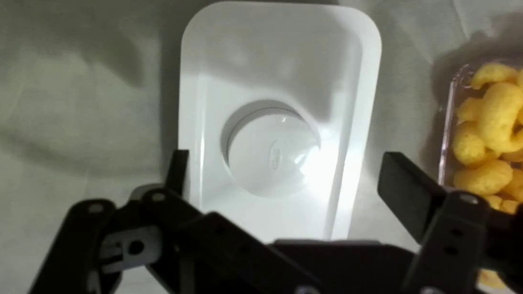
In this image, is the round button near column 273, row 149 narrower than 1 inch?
no

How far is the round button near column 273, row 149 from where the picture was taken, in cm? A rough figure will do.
23 centimetres

